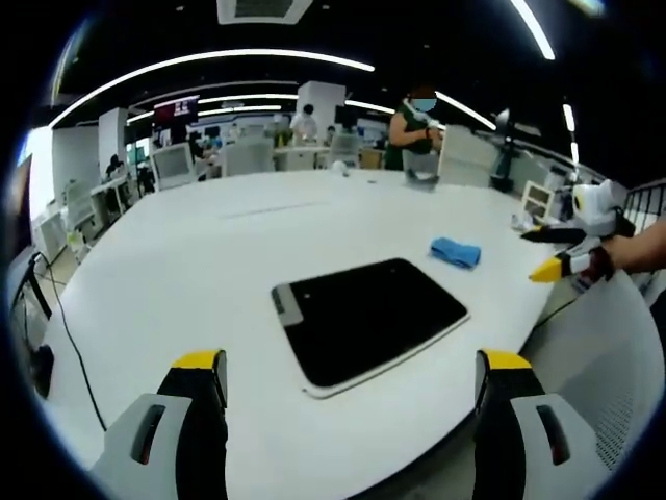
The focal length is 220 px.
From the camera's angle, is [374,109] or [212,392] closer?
[212,392]

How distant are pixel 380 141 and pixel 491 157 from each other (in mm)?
4200

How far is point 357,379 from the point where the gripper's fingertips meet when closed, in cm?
8.4

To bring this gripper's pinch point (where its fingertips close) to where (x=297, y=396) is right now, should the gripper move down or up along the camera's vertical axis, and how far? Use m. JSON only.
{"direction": "down", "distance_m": 0.073}

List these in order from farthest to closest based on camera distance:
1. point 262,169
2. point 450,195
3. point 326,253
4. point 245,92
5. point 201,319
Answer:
point 245,92, point 262,169, point 450,195, point 326,253, point 201,319

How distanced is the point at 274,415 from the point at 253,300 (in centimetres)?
15.4

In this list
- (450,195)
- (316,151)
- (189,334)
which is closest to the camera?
(189,334)

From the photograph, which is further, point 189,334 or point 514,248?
point 514,248

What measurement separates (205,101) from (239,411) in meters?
6.549

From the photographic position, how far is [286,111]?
193.84 inches

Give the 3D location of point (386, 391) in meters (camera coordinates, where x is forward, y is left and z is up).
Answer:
(0.172, -0.037, -0.125)

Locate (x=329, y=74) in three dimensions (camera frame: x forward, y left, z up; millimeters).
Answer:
(4061, 398, 4386)

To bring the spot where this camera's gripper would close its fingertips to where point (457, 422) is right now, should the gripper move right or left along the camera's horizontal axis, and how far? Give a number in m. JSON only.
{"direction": "right", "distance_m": 0.103}

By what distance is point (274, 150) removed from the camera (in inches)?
108.71

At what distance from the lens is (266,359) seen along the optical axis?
0.190 meters

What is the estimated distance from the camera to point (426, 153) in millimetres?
1485

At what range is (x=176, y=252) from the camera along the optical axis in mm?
339

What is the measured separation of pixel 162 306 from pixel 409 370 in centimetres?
32.0

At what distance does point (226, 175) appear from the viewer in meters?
1.763

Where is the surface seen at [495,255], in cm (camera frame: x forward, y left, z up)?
(43.2, -35.3, -0.3)

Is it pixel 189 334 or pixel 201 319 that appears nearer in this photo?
pixel 189 334

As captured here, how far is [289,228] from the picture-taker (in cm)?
46.2

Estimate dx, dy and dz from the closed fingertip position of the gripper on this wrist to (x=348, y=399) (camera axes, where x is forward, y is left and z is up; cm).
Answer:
(3.9, -0.5, -7.6)

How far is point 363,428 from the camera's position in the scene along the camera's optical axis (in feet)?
0.454

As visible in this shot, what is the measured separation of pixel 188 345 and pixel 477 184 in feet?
5.741

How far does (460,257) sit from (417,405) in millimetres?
299

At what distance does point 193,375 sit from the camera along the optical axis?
6.4cm
